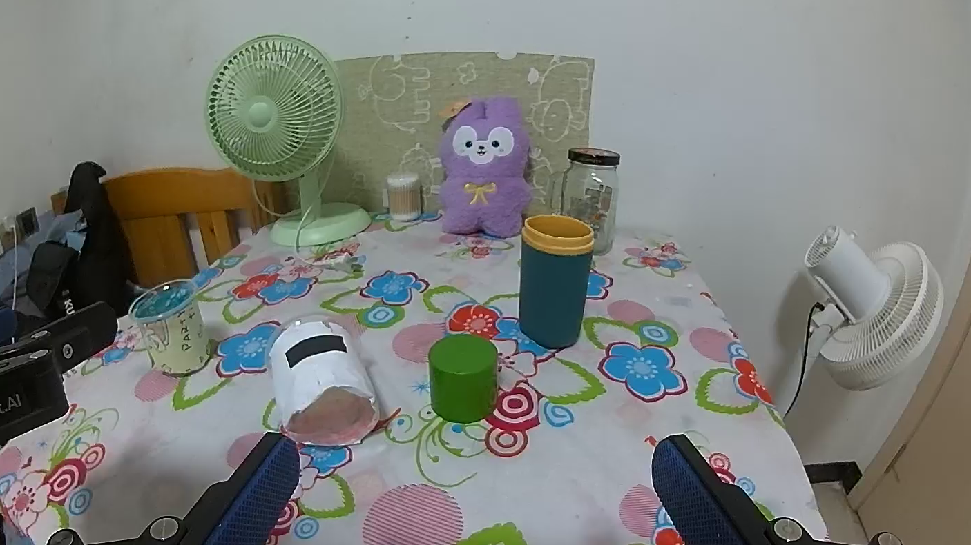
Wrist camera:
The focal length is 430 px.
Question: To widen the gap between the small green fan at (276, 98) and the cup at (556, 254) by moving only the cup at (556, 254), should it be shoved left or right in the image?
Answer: right

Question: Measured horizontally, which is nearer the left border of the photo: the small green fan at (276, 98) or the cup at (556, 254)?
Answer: the small green fan

